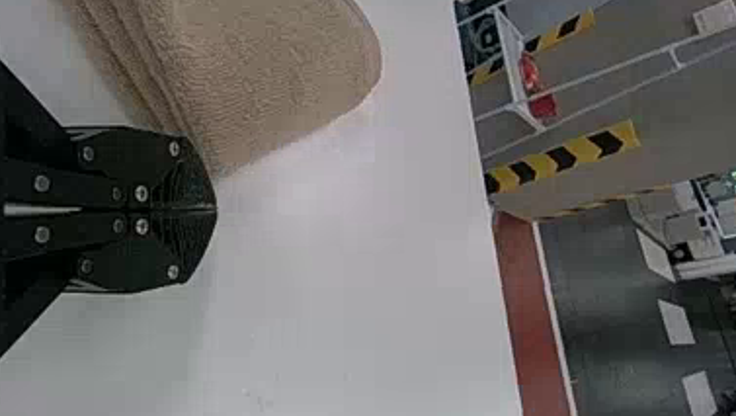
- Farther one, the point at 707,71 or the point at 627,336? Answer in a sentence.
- My answer is the point at 627,336.
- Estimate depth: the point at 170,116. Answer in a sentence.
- I'd estimate 0.21 m.
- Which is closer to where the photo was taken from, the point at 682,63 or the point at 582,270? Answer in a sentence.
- Pretty sure it's the point at 682,63.
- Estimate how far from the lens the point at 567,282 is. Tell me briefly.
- Looks like 3.10 m.
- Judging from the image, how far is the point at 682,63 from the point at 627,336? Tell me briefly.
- About 3.13 m.
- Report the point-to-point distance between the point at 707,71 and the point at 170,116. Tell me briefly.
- Close to 2.04 m.
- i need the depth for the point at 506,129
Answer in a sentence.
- Its depth is about 2.12 m.
